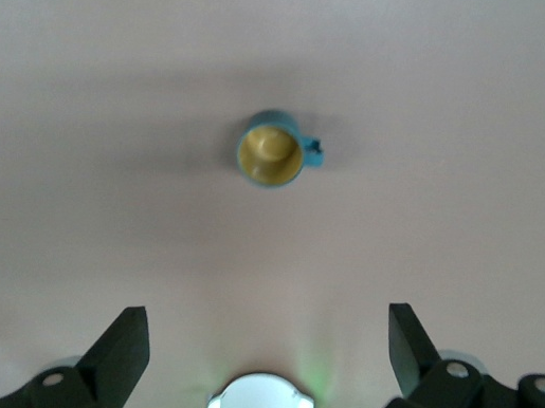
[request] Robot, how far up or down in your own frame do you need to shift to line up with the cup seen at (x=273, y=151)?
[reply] 2.8 cm up
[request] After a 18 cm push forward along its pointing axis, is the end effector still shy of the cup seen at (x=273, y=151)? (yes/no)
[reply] yes
